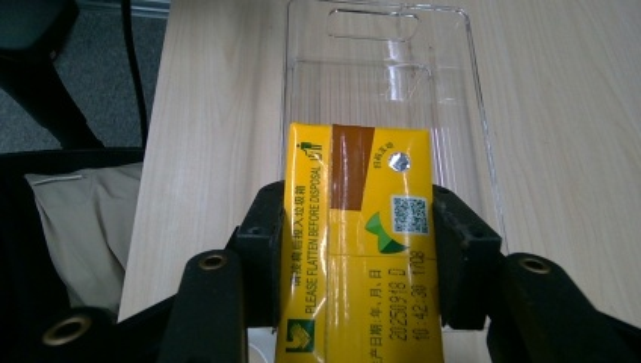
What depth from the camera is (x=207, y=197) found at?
0.294m

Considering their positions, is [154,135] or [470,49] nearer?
[154,135]

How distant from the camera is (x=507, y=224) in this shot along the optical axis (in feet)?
1.015

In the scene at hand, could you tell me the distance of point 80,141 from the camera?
52.5 cm

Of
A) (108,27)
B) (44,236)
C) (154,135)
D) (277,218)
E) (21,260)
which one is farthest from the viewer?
(108,27)

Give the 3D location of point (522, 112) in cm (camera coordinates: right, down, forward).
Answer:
(21.6, -7.3, 35.0)

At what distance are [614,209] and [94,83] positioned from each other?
1258 mm

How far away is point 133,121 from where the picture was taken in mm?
993

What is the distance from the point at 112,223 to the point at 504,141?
435 millimetres

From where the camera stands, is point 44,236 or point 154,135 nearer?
point 154,135

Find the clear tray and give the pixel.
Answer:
[454,114]

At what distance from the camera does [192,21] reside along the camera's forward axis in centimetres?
35.2

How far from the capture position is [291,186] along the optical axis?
0.075 meters

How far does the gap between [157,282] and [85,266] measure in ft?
0.505

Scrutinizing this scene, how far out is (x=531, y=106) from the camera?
35.3 cm

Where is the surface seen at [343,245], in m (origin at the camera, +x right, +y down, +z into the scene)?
(0.005, 0.014, 0.070)

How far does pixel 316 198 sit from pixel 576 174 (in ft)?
1.210

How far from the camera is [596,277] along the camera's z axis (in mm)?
301
